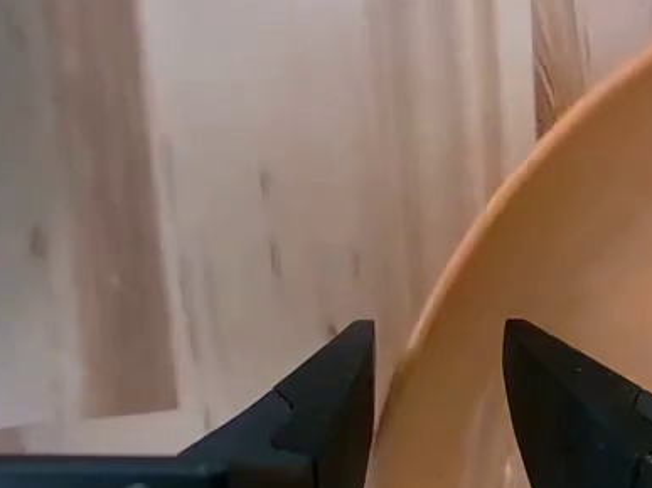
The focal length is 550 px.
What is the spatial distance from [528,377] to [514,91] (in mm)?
72

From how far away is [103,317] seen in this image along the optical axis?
0.128m

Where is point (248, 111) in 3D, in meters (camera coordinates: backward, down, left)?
(-0.125, -0.029, 0.017)

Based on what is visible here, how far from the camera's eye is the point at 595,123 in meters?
0.120

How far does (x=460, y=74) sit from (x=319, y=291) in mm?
61

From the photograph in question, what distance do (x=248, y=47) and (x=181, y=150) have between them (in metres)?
0.027

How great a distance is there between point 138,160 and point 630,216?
0.116m

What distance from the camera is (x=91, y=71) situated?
124 mm

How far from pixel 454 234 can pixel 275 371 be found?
0.053 m

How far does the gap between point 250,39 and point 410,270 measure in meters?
0.063

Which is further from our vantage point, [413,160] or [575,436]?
[413,160]

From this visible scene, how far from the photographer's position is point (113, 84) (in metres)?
0.125

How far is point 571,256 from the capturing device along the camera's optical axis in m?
0.126

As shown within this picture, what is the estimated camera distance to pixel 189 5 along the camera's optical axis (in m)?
0.124

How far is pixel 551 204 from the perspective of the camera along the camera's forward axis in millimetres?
123

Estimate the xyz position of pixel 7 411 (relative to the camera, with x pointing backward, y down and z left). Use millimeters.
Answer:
(-129, 37, 70)

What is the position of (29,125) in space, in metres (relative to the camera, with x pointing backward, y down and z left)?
(-0.125, -0.025, 0.062)

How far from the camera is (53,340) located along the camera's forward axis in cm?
12.8

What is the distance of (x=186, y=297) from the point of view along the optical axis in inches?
5.03

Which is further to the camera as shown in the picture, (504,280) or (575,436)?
(504,280)
